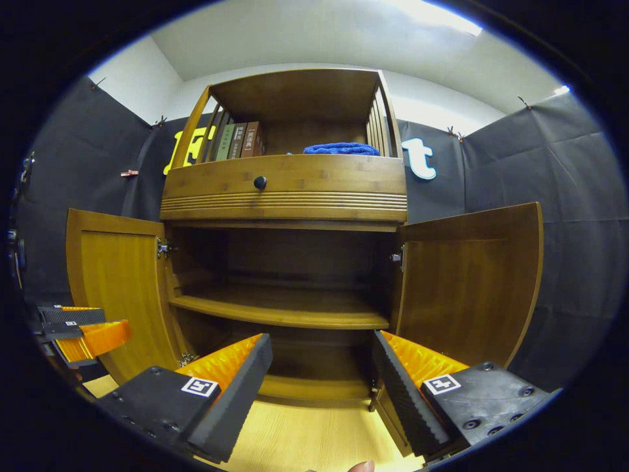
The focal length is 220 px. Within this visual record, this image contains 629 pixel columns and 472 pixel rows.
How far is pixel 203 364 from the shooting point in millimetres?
84

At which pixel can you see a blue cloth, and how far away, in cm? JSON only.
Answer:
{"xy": [342, 149], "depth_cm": 48.7}

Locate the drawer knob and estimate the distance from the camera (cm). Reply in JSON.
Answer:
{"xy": [259, 183], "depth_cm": 38.4}

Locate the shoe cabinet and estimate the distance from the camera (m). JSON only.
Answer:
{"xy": [285, 191], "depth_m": 0.394}

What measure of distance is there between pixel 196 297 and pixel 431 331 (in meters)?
0.555

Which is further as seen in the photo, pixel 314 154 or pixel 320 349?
pixel 320 349

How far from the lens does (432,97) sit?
1.081 m

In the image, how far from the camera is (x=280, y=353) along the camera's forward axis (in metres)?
0.702

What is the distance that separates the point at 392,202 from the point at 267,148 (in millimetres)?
685

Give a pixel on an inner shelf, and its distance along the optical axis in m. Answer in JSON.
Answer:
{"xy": [285, 311], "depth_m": 0.469}

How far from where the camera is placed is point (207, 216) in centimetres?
39.7

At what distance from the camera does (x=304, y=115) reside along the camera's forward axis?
2.512 feet

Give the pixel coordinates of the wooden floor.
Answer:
(306,440)

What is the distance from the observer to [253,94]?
59.7cm

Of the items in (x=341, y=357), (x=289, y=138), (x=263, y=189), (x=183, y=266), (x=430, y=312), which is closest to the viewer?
(x=430, y=312)

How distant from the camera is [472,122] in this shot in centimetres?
105.3

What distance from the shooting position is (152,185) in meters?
0.849

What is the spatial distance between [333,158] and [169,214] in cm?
39.4

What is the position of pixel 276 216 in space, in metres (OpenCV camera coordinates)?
(-0.072, -0.042, 0.390)

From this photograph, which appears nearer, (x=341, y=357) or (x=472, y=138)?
(x=341, y=357)

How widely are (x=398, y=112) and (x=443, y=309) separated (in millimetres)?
1350

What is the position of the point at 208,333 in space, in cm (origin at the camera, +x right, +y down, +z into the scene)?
(-36.9, 37.5, 58.1)
